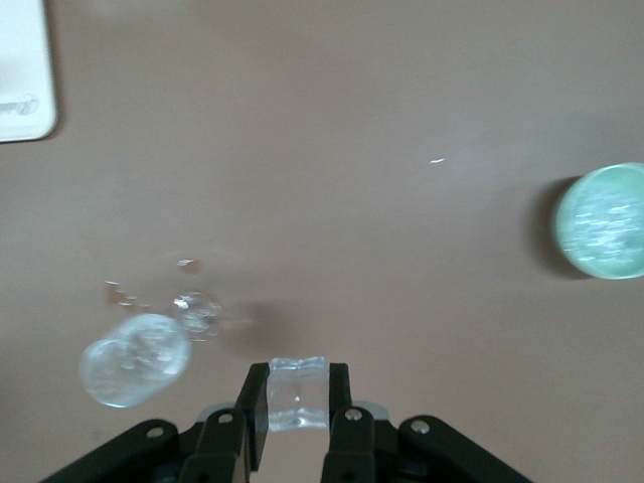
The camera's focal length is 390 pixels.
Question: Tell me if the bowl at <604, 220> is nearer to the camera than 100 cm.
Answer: yes

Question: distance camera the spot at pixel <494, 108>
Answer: Somewhere near 50.3 cm.

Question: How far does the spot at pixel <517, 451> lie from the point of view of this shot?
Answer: That's 53.6 cm.

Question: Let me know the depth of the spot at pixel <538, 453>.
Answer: Roughly 53.5 cm from the viewpoint.

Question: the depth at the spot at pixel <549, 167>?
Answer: Somewhere near 50.5 cm.

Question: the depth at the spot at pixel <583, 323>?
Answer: Depth: 51.8 cm.

